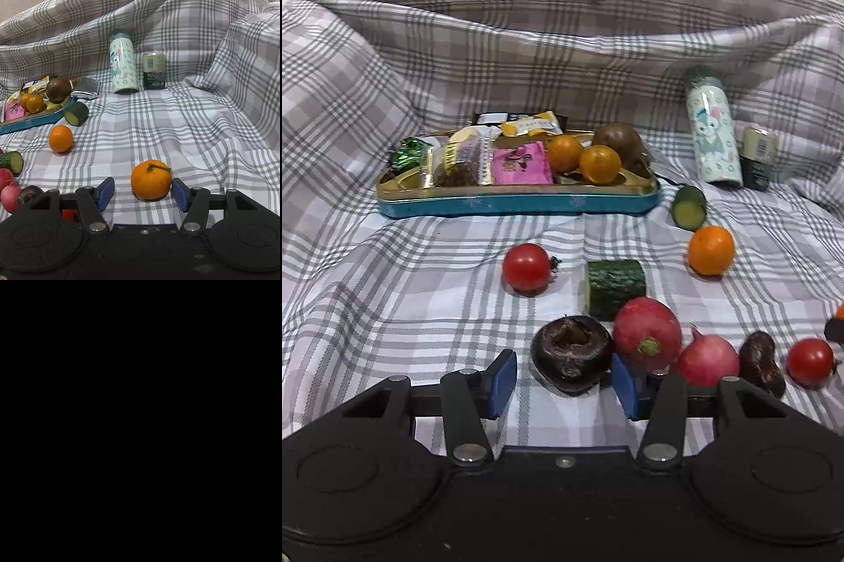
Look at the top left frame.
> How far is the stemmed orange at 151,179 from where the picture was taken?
15.1 cm, roughly.
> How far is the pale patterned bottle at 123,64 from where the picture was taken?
35.5 cm, roughly.
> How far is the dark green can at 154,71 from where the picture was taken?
36.6 cm, roughly.
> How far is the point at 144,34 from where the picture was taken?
37.8 cm, roughly.
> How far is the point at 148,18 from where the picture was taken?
34.1 cm, roughly.
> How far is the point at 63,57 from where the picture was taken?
41.3 cm, roughly.
